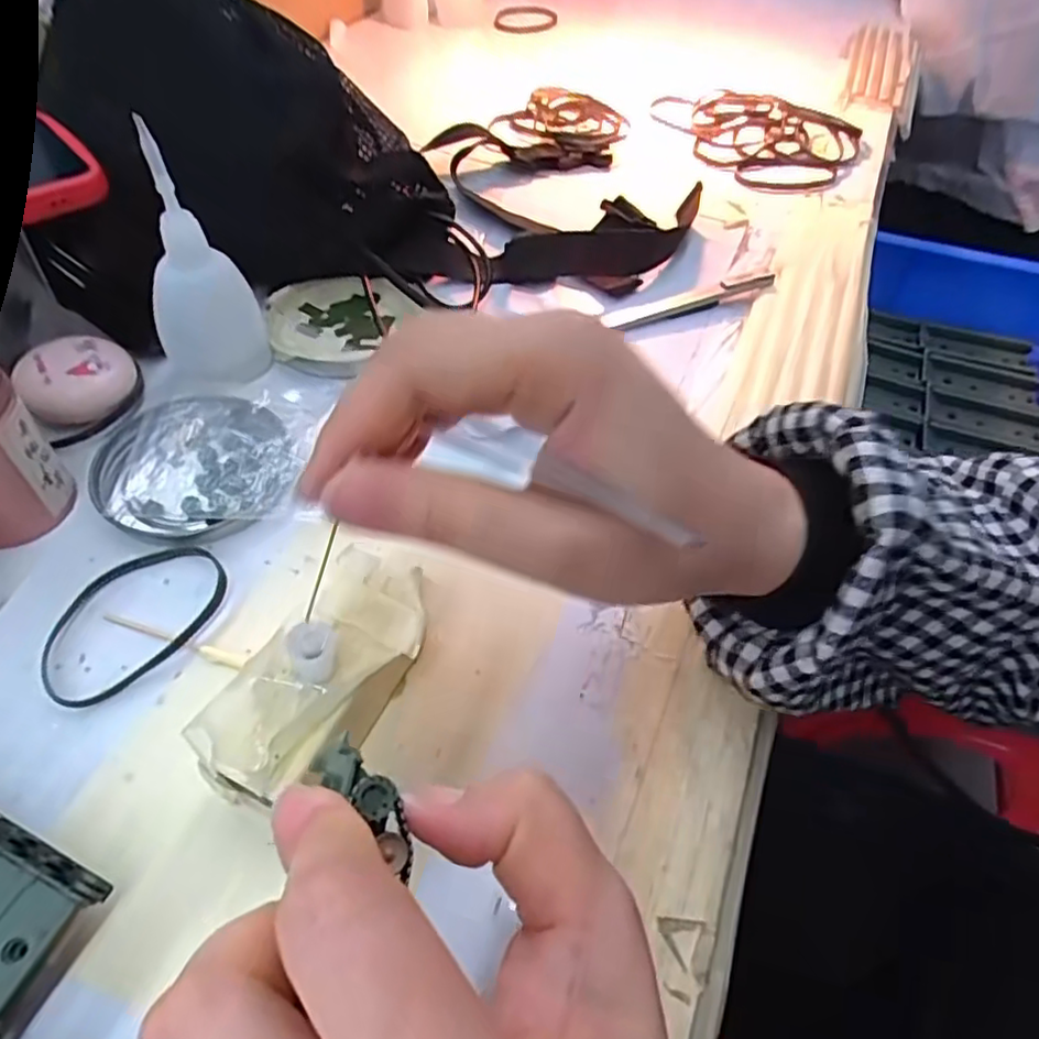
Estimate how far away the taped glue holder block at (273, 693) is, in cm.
21.4
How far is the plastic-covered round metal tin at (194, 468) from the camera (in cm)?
30.2
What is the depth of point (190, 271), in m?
0.29
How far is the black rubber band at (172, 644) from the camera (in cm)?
26.2
